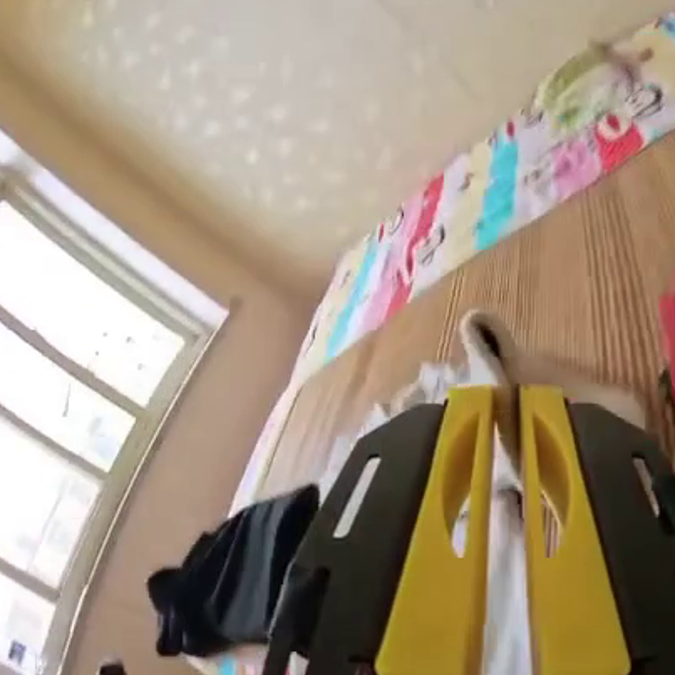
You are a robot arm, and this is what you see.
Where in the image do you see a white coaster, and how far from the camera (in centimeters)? No white coaster in view, so I can't say.
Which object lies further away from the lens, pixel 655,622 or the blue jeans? I can't find the blue jeans in this picture.
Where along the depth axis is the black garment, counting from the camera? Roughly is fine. Somewhere near 87 cm.
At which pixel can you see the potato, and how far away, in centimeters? I can't tell, because I don't see any potato.
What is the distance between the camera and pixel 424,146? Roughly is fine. Somewhere near 158 cm.
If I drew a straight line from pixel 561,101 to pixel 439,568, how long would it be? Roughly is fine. 132 cm
